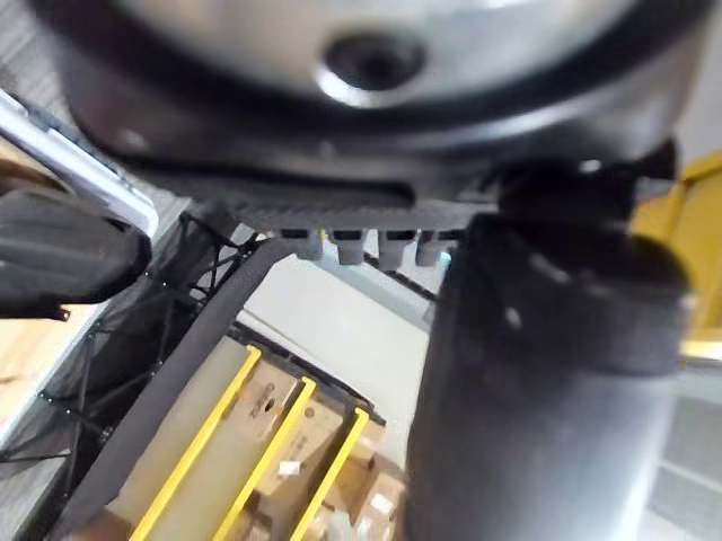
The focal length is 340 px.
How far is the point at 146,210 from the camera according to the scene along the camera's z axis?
57.0 centimetres

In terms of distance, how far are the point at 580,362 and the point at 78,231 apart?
20.66 inches

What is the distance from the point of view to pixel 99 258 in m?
0.459

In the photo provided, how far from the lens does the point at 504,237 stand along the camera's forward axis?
4.8 cm

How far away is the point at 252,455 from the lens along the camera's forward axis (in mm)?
1712

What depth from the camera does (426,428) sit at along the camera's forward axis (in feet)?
0.204

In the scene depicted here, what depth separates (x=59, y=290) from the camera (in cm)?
41.8

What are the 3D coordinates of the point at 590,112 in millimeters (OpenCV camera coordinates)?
(26, -22, 41)

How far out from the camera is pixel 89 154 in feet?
1.461

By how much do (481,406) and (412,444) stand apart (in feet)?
0.072

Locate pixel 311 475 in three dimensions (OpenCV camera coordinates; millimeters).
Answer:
(-332, 953, 1747)

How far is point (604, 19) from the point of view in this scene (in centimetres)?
3.5

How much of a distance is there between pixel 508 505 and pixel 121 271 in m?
0.624

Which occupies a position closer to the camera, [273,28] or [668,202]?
[273,28]

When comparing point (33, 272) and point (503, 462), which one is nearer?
point (503, 462)

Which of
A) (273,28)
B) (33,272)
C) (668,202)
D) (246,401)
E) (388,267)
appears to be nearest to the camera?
(273,28)

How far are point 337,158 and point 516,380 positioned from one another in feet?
0.131

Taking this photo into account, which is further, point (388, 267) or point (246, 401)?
point (246, 401)

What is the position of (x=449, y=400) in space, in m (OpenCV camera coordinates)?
(0.012, 0.018, 0.057)

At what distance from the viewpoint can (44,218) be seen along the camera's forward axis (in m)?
0.348

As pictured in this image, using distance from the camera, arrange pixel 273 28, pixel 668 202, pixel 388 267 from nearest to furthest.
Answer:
pixel 273 28, pixel 388 267, pixel 668 202
